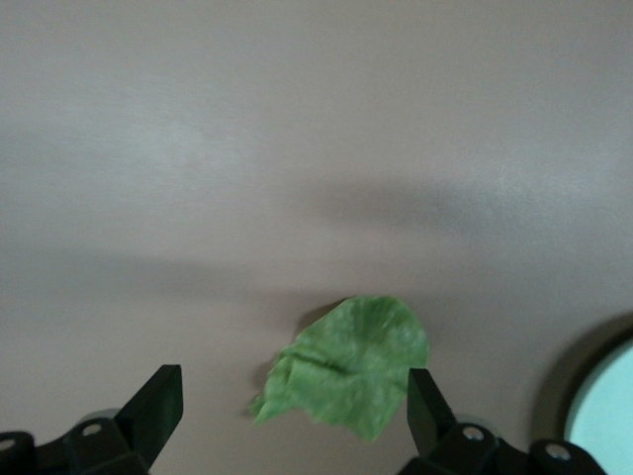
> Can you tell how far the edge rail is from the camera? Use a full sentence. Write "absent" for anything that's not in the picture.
absent
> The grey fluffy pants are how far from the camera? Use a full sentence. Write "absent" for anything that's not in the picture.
absent
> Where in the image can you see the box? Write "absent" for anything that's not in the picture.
absent
> depth from camera for the leaf
Use a full sentence. Write "absent" for anything that's not in the picture.
The leaf appears at a camera distance of 11.7 inches.
